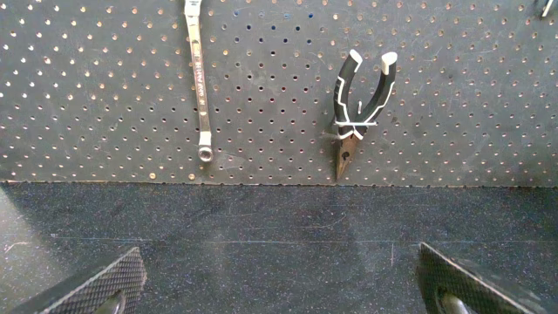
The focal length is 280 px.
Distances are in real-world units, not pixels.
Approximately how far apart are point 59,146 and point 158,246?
194mm

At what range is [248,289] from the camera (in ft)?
0.820

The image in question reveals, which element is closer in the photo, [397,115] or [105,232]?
[105,232]

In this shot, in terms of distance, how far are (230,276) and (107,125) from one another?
0.767 ft

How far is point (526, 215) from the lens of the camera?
1.125 feet

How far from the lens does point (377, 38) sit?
0.303 metres

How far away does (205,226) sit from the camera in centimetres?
31.5

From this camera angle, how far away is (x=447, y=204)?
1.172 feet

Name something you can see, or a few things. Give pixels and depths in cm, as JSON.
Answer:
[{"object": "pegboard", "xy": [87, 104], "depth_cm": 32.8}, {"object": "wrench", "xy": [200, 78], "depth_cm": 30.7}]

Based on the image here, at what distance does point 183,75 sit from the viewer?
31.6cm

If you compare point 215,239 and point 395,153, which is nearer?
point 215,239

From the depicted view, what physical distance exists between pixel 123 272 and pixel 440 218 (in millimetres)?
350

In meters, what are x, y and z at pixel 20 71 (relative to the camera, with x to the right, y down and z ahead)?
(-0.279, -0.096, 0.309)

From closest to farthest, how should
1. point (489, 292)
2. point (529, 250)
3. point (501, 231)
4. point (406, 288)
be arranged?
1. point (489, 292)
2. point (406, 288)
3. point (529, 250)
4. point (501, 231)

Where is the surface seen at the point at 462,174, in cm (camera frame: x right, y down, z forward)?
(25.7, 2.2, 38.0)

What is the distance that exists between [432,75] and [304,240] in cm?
23.6

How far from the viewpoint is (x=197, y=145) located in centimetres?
35.6

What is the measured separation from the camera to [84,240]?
0.958 feet
